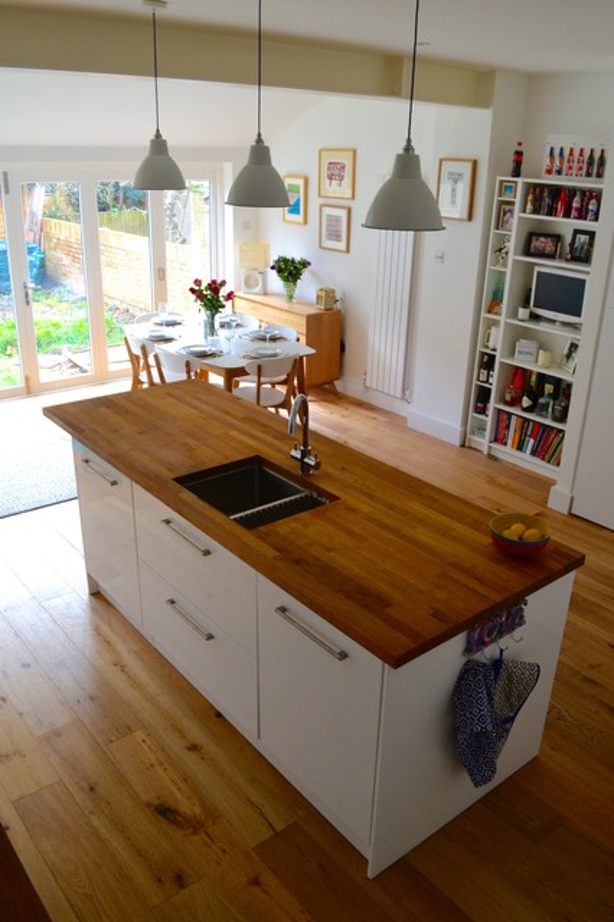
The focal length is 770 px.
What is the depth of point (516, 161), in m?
5.14
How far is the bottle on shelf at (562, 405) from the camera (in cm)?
524.2
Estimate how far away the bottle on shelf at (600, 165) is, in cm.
468.8
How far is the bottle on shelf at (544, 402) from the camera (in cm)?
535.9
